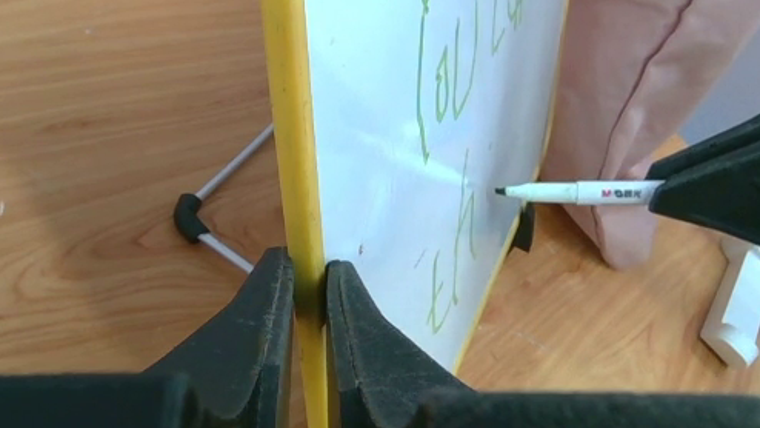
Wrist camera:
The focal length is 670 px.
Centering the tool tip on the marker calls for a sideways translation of 4.2 in right.
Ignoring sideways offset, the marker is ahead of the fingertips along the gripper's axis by 3.9 in.
